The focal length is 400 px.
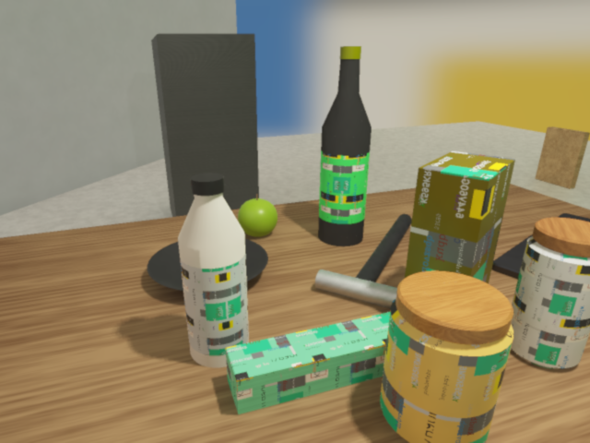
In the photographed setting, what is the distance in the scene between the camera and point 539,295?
396mm

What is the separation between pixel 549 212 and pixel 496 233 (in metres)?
0.452

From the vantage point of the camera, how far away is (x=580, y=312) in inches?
15.19

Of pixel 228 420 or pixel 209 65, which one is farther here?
pixel 209 65

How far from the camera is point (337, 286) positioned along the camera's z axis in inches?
20.46

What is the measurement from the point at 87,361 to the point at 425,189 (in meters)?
0.387

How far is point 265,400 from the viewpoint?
35.5 cm

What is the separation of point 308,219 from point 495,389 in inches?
19.94

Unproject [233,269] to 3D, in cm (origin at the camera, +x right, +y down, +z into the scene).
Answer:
(-5.7, 4.4, 37.2)

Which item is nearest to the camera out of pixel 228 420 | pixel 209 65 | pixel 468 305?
pixel 468 305

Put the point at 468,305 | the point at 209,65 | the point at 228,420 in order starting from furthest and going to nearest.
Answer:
the point at 209,65
the point at 228,420
the point at 468,305

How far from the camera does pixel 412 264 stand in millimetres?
447

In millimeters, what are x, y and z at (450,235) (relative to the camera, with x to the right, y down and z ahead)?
(152, 14, 412)

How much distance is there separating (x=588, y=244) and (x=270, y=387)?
0.298m

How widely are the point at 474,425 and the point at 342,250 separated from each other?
0.367 metres

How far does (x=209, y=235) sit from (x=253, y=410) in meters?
0.158

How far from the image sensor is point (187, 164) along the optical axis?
6.686 ft

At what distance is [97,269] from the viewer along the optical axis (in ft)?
1.919

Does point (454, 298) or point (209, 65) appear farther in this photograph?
point (209, 65)

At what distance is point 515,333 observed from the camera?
16.78 inches

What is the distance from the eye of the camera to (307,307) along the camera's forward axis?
1.655 feet

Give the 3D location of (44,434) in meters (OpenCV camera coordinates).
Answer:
(-0.209, 0.178, 0.323)

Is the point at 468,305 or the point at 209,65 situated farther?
the point at 209,65
